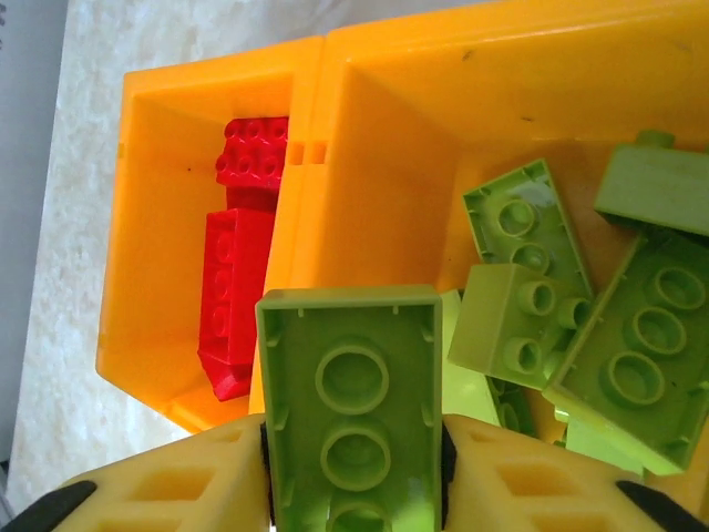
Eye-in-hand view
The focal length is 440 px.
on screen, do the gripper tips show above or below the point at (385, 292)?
The gripper tips appear below the point at (385, 292) in the photo.
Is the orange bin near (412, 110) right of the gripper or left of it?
Right, no doubt.
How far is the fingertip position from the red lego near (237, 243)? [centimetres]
Around 11.2 centimetres, I'd say.
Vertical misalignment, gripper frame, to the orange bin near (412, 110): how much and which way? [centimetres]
It's 5.8 centimetres up.
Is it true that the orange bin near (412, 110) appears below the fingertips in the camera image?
No.
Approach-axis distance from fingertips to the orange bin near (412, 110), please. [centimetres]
8.1 centimetres more.
